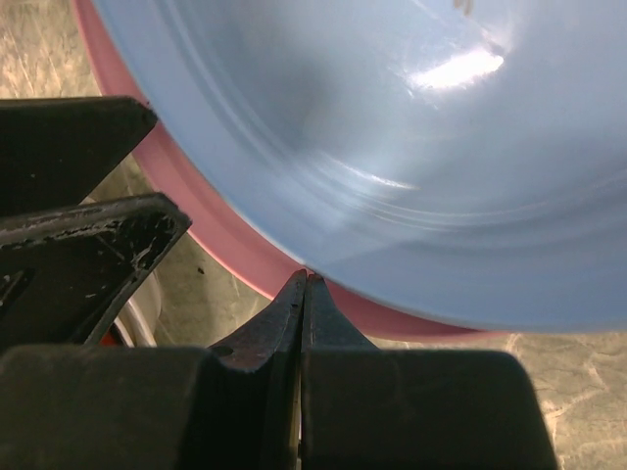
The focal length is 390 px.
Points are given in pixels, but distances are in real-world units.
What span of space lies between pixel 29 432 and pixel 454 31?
4.68 inches

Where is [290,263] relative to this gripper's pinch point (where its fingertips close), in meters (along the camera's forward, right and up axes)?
(0.003, -0.007, 0.006)

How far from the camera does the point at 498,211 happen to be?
11.2 centimetres

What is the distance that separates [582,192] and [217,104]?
0.120 m

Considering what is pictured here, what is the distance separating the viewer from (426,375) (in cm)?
3.2

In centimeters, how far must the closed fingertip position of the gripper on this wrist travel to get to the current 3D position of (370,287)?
3.1

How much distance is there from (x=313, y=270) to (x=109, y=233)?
0.068 metres

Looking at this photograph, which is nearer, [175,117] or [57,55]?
[175,117]

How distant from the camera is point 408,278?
12.1 centimetres

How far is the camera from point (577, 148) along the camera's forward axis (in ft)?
0.326

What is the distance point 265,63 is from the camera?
130 mm

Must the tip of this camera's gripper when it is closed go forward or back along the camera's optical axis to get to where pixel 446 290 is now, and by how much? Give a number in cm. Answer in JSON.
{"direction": "back", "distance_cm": 3.5}

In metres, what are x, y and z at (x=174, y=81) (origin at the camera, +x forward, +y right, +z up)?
(0.139, -0.054, 0.055)

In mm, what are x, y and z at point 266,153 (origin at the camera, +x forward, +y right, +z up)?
(142, -20, 30)

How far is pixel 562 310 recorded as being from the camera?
100 millimetres

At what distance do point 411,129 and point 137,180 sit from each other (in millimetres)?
170

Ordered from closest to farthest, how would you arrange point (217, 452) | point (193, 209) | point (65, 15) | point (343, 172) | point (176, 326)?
point (217, 452) < point (343, 172) < point (193, 209) < point (65, 15) < point (176, 326)

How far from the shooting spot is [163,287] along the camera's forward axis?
265 millimetres

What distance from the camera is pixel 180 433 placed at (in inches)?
1.18

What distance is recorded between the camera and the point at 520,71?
0.331 feet

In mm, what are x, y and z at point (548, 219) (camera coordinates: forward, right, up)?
(105, 63, 4)

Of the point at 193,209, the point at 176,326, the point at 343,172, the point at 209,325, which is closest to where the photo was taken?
the point at 343,172

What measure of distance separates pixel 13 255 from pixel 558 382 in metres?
0.172

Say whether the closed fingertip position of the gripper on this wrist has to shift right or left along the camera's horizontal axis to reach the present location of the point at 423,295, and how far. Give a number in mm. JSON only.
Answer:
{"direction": "right", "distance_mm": 36}

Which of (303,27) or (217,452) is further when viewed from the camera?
(303,27)

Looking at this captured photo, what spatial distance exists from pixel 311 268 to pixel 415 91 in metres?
0.068

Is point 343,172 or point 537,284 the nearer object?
point 537,284
